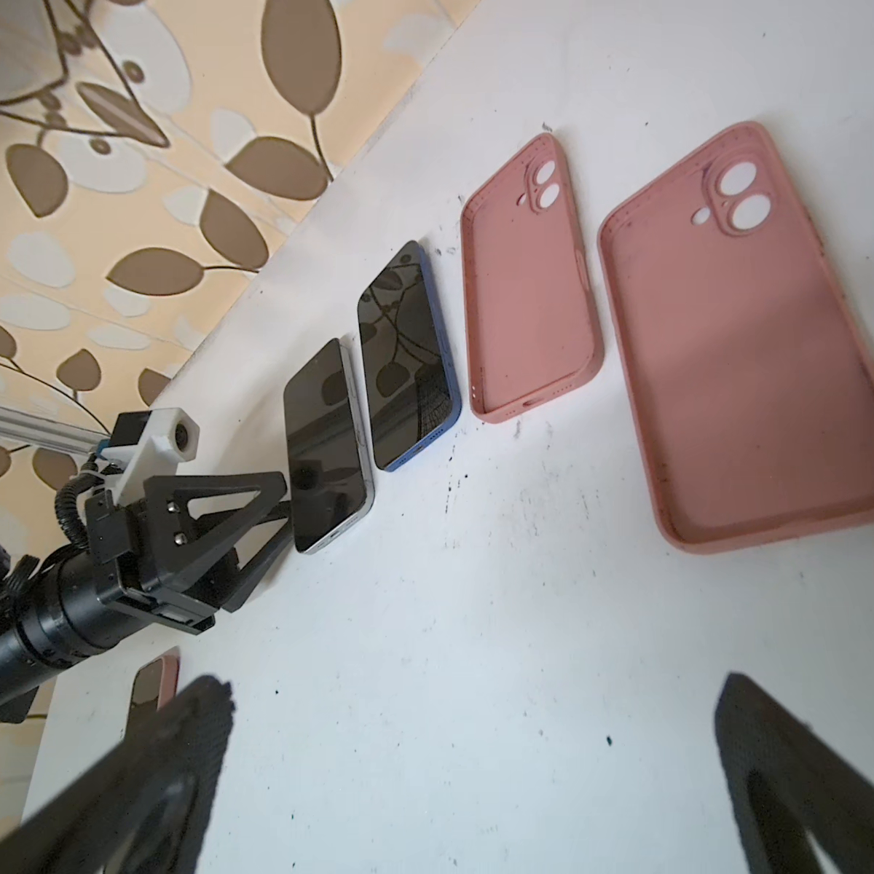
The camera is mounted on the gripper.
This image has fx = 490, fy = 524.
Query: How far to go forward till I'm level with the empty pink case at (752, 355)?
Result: Looks like 4.0 inches.
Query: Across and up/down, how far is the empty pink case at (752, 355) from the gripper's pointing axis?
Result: In the gripper frame, pointing the fingers straight at the empty pink case at (752, 355) calls for a shift of 4.0 inches to the right and 1.2 inches up.
